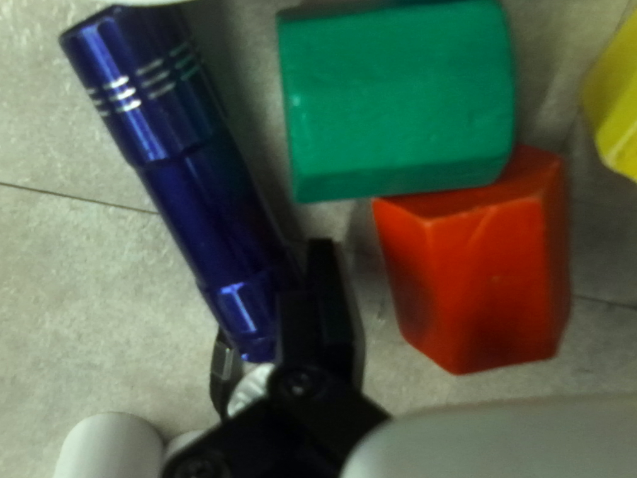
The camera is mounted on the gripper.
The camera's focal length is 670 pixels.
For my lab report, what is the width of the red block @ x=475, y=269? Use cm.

4 centimetres

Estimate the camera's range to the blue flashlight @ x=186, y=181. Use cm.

14 centimetres

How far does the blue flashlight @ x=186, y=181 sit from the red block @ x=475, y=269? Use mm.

62 millimetres

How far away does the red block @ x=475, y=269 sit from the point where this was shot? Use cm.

14 centimetres

